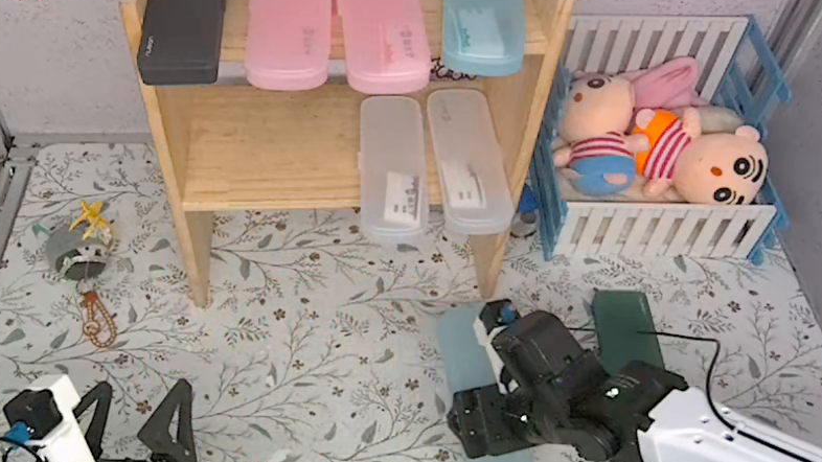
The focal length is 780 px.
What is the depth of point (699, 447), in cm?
55.0
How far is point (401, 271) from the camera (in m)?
1.08
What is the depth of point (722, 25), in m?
1.11
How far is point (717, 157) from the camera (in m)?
1.02
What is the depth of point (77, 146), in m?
1.24
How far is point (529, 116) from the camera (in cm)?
79.0
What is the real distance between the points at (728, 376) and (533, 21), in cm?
54.8
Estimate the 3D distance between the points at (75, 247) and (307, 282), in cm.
31.2
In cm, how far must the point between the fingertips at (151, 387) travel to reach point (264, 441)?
24.7
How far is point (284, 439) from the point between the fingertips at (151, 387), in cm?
25.8
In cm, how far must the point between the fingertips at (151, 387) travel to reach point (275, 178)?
29.4
